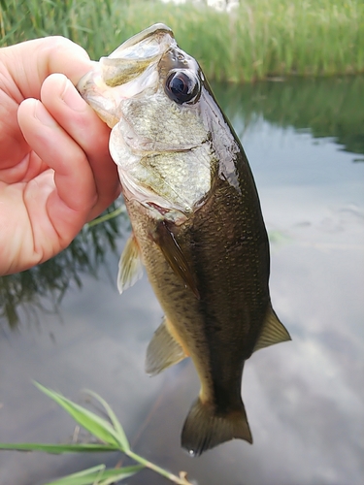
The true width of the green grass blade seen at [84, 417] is 1.2cm.
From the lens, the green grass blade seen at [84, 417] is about 41.8cm away.
